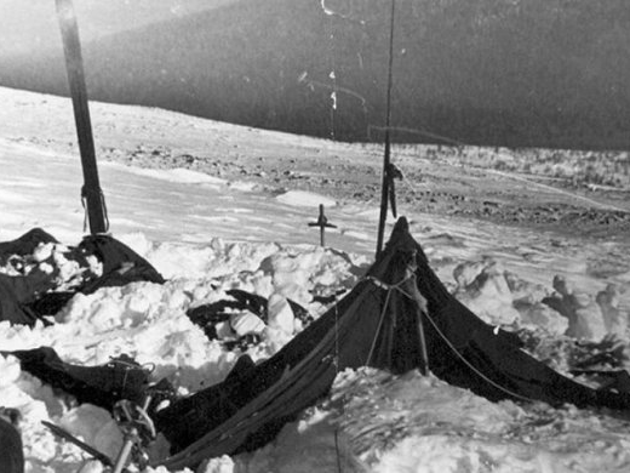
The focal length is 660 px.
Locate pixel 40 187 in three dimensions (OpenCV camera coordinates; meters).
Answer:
(-7.03, -1.26, 16.72)

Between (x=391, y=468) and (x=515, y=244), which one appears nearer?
(x=391, y=468)

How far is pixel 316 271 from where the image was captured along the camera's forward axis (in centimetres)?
764

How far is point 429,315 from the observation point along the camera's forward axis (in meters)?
4.12

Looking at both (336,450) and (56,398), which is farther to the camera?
(56,398)

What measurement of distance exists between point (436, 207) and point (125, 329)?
17.1 metres

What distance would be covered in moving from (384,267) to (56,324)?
2.94 m

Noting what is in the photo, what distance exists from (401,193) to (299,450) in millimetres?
22497

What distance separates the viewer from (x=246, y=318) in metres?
5.14

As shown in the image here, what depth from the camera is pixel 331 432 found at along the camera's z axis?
10.6 feet

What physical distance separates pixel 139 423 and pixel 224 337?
2.26 metres

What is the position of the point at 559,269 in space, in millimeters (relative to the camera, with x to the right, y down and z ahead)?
(4340, 593, 11814)

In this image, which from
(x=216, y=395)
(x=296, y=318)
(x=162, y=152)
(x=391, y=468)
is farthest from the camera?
(x=162, y=152)

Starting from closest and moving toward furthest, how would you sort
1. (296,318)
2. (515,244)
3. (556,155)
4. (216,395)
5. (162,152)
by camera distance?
(216,395) < (296,318) < (515,244) < (162,152) < (556,155)

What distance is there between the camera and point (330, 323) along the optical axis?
3.88m

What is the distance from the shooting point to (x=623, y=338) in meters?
5.24

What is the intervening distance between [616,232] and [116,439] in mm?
18159

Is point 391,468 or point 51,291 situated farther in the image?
point 51,291

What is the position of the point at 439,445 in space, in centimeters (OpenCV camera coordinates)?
(56, 94, 297)

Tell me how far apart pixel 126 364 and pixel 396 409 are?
1.70 m

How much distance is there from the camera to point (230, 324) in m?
5.15

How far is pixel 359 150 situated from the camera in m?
43.3

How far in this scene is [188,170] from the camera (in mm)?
24771
